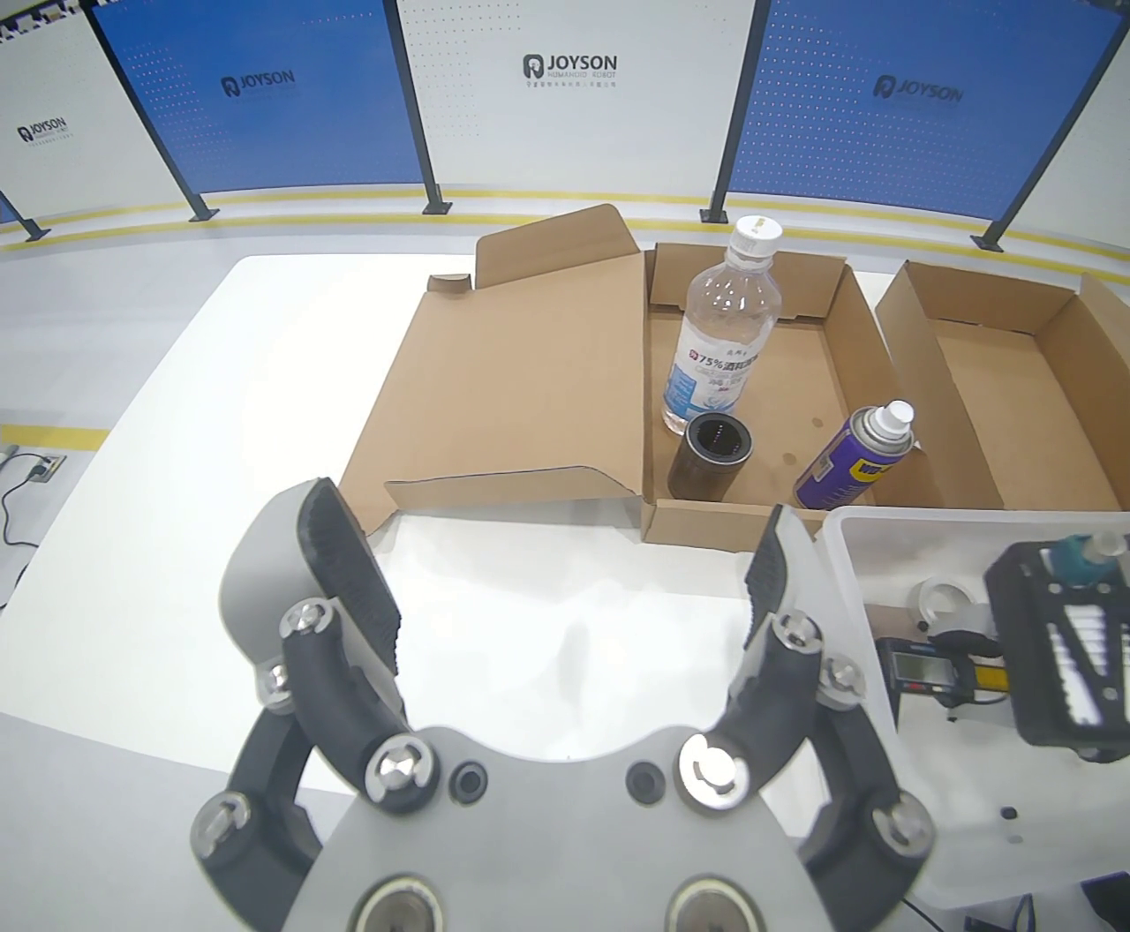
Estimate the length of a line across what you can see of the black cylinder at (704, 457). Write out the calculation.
True size ≈ 4.6 cm
Edges: (679, 446), (737, 472)
Size in the image = sqrt((737 - 679)^2 + (472 - 446)^2) = 64 px
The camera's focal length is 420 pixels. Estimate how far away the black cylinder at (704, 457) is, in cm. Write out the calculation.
Depth = focal length * true size / size in the image = 420 * 4.6 / 64 = 30.2 cm
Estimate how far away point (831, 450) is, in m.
0.31
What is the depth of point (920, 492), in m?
0.31
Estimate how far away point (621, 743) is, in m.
0.28
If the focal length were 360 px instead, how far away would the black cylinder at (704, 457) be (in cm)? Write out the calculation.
Depth = focal length * true size / size in the image = 360 * 4.6 / 64 = 25.9 cm
